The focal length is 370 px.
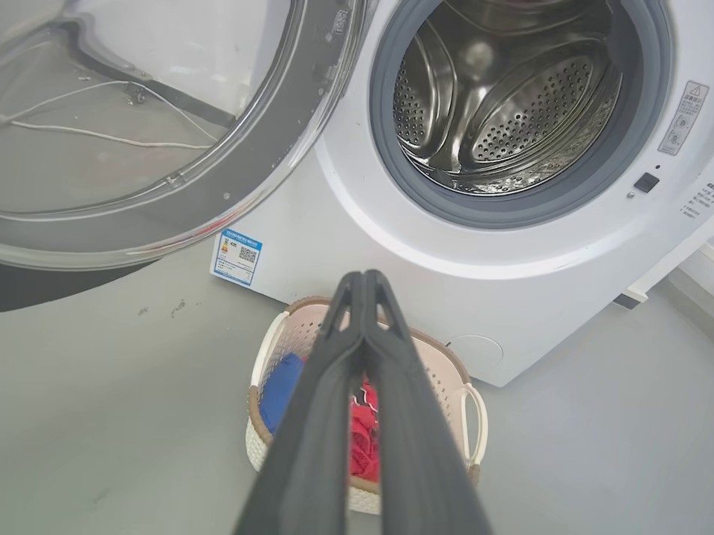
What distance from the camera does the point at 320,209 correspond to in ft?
1.75

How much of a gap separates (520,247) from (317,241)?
0.31m

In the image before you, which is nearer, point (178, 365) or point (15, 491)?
point (15, 491)

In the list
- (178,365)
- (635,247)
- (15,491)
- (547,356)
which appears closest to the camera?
(15,491)

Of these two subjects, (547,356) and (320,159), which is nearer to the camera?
(320,159)

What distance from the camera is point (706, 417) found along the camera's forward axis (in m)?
0.94

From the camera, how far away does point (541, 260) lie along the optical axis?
53.3cm

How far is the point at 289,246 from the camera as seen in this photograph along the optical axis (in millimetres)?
589

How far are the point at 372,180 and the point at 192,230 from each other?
0.28 m

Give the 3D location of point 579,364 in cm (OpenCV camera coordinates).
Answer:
(58.1, 25.6, 91.5)

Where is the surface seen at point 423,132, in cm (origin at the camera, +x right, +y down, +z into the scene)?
(15.1, -31.1, 82.0)

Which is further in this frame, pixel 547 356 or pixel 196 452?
pixel 547 356

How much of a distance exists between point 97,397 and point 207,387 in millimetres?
136

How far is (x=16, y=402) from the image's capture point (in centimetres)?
46.0

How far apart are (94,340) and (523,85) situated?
0.88m

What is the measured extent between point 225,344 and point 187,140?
39.8cm

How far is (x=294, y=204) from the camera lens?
537 mm

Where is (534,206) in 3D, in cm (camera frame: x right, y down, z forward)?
(24.7, -8.6, 49.1)

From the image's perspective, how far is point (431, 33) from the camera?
2.281 feet

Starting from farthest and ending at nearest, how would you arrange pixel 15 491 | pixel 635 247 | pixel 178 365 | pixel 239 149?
pixel 178 365, pixel 635 247, pixel 15 491, pixel 239 149

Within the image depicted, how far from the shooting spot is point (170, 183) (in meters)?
0.31

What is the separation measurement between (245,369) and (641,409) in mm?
968

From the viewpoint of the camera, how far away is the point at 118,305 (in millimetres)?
599
